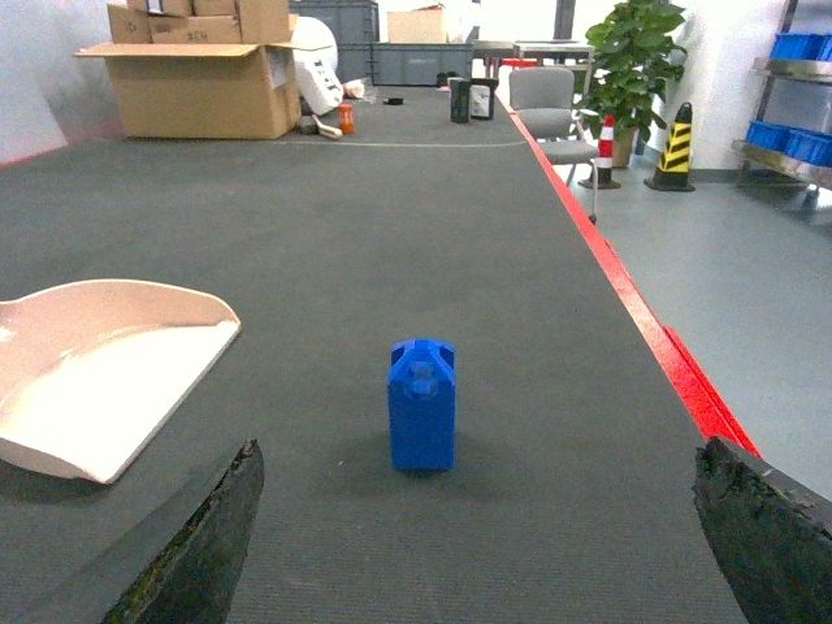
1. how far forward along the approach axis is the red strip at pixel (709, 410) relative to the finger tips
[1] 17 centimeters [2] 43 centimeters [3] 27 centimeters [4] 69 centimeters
3
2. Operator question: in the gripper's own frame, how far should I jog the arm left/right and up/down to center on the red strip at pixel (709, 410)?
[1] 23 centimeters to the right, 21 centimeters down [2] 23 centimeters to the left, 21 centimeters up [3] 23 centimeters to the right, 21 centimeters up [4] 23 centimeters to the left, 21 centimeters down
1
